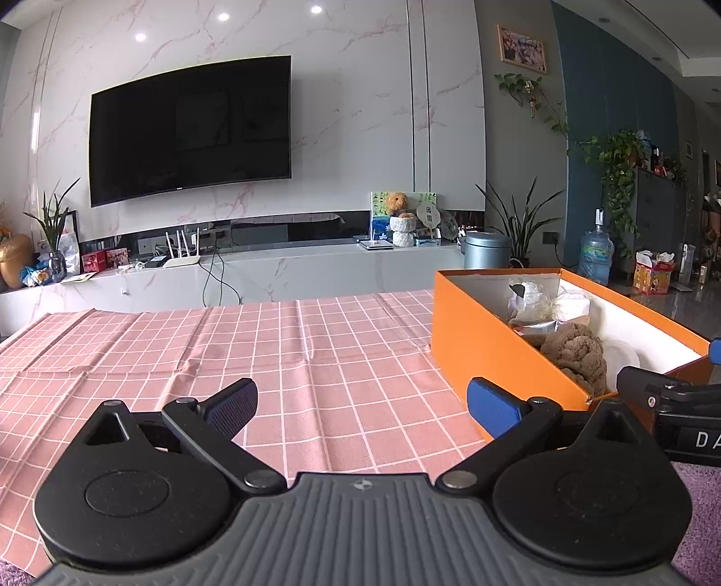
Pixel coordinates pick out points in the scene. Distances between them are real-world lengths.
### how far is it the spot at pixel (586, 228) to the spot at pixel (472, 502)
Around 2.84 m

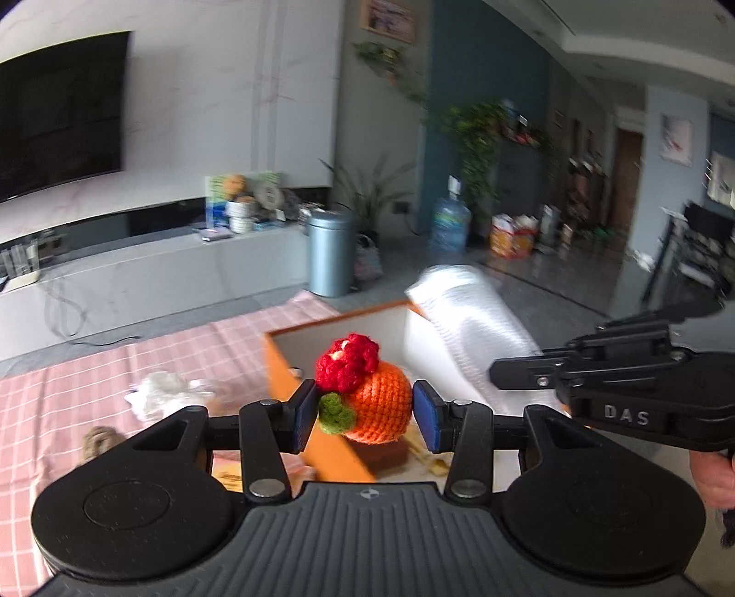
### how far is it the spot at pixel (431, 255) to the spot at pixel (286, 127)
Around 1.34 m

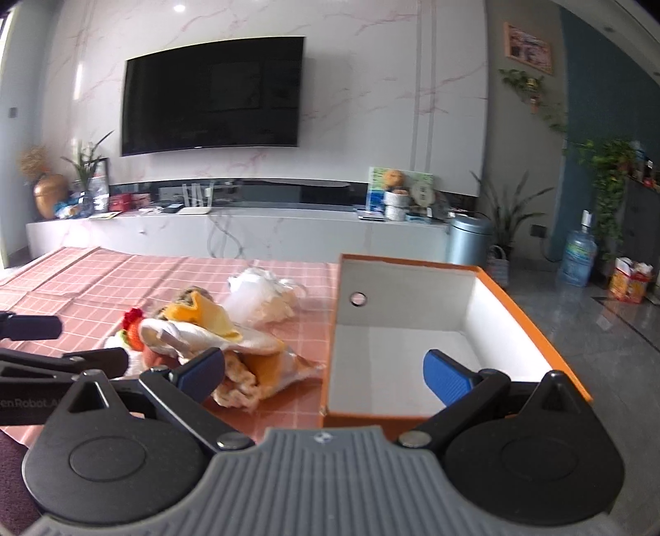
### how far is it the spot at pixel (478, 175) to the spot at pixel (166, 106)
Around 2.04 m

